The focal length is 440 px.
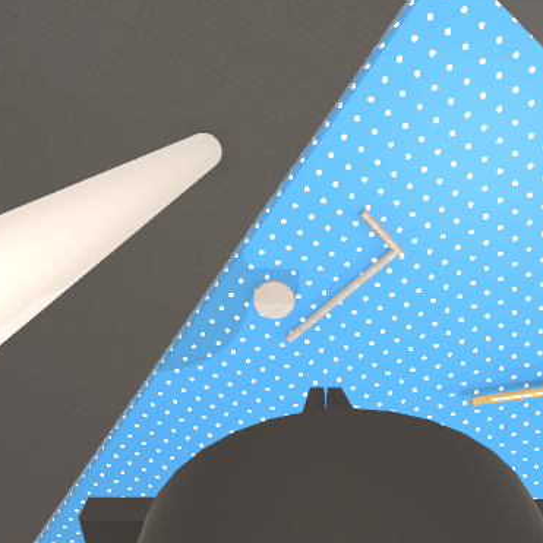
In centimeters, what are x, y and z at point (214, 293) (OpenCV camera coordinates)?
(-3.0, 1.1, 23.6)

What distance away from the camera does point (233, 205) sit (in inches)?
46.71

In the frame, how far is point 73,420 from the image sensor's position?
1520 mm

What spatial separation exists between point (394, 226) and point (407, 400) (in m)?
0.108

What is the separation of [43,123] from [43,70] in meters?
0.125

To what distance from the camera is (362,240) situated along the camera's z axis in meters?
0.218

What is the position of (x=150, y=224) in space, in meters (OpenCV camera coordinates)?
(-0.332, -0.131, 1.227)

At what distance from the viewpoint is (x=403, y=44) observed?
0.599 ft

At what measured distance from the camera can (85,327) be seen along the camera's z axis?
1372 mm

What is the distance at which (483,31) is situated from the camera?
178mm

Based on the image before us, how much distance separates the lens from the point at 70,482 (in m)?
1.634

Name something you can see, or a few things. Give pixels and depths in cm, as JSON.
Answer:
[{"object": "hex key", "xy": [357, 281], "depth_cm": 22.3}, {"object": "coin", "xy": [274, 299], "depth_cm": 23.3}]

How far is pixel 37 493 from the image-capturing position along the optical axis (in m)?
1.668
